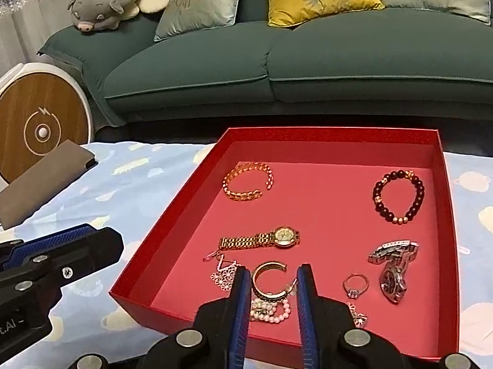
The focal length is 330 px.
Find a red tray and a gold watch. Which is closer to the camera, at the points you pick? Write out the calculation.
Red tray: pixel (326, 171), depth ≈ 36.4 cm
Gold watch: pixel (285, 237), depth ≈ 29.1 cm
Compare the depths: 29.1 < 36.4
Answer: gold watch
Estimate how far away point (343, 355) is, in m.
0.07
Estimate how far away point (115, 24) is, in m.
1.16
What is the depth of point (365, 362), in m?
0.07
